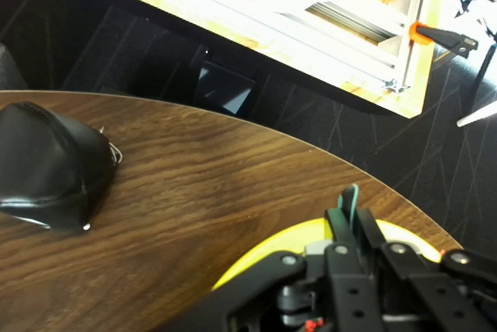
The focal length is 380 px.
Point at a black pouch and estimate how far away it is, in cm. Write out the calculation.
Position in the image: (39, 170)
Edges: (19, 219), (67, 116)
Size in the image = √((67 - 19)² + (219 - 116)²) = 114 px
True size ≈ 5.1 cm
Distance from the camera = focal length · true size / size in the image = 380 · 5.1 / 114 = 17.0 cm
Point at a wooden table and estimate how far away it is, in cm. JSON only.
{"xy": [167, 205], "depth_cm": 22.9}
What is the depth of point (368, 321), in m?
0.086
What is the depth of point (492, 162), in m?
1.616
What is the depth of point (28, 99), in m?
0.210
